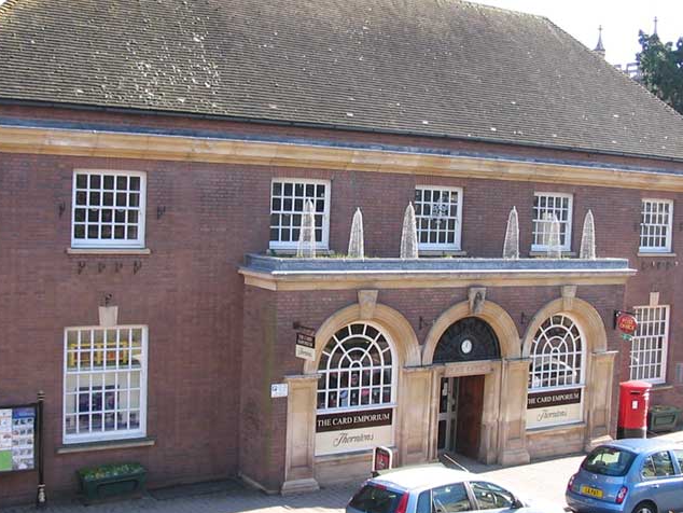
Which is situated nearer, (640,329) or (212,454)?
(212,454)

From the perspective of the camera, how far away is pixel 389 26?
2543 cm

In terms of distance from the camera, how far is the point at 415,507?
1361 cm

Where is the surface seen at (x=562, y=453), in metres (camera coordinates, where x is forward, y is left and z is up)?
(22.21, -5.50, -4.89)

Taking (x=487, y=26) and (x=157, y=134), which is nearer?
(x=157, y=134)

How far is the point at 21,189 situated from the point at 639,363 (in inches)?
713

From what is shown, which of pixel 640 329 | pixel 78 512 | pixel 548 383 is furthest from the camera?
pixel 640 329

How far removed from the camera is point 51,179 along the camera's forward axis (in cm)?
1708

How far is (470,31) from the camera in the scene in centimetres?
2742

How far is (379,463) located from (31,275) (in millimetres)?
7607

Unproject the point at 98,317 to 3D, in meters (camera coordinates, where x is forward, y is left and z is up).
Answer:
(17.65, 4.89, -1.23)

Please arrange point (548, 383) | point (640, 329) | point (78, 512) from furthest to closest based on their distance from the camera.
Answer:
point (640, 329), point (548, 383), point (78, 512)

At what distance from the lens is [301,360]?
18.2 m

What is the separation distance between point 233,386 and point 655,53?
32348mm

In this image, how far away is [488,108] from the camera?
24146mm

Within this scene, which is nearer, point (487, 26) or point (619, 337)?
point (619, 337)

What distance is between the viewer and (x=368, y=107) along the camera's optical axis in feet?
70.9

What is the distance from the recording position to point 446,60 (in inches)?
999

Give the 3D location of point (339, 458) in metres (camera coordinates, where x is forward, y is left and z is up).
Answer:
(18.87, 0.04, -4.30)

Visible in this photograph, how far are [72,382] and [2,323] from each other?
1842 mm

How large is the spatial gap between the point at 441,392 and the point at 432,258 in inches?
132

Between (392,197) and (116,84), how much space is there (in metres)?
6.96

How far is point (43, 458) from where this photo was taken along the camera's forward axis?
1705cm
